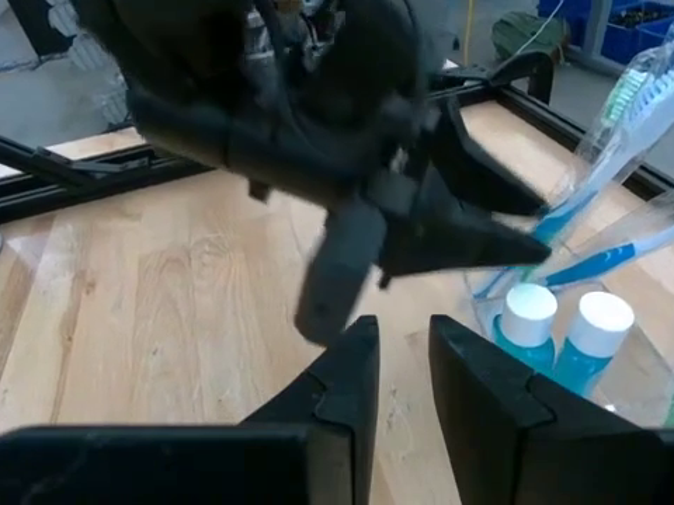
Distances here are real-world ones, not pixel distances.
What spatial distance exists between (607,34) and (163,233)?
2.997m

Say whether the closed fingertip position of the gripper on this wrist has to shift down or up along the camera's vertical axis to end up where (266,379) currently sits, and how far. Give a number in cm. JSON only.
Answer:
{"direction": "down", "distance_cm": 6.6}

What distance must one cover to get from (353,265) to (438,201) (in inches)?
2.37

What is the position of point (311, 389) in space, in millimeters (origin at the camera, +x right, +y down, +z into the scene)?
(-4, 20, 68)

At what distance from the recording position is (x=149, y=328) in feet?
1.167

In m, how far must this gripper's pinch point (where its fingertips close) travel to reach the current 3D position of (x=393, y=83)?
0.095

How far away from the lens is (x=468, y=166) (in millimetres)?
230

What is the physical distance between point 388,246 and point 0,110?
3.619m

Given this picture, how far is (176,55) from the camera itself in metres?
0.162

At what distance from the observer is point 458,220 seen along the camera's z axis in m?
0.193

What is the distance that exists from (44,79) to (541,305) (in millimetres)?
4029

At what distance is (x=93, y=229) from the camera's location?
1.556ft

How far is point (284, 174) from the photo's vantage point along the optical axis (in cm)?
19.1

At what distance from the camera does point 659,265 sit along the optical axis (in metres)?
0.329

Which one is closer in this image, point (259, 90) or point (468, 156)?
point (259, 90)

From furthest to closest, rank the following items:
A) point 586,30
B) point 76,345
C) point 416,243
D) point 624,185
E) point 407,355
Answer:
point 586,30
point 624,185
point 76,345
point 407,355
point 416,243

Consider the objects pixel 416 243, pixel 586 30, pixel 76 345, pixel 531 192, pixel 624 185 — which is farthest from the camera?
pixel 586 30

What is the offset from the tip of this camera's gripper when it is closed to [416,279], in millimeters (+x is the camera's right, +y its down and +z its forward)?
(47, 3, 246)

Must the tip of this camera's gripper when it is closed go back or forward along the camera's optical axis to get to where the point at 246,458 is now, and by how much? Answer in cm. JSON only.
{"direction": "back", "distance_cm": 7.3}

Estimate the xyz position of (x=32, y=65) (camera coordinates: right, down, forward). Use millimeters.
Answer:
(-2225, -1376, 3414)

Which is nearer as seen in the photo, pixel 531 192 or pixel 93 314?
pixel 531 192

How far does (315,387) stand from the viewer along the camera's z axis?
6.8 cm

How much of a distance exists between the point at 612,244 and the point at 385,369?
0.509 feet

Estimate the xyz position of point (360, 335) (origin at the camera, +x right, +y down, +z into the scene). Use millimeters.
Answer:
(5, 17, 90)

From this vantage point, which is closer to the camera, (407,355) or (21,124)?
(407,355)

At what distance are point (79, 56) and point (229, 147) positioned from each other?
2784mm

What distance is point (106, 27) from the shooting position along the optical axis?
0.507 ft
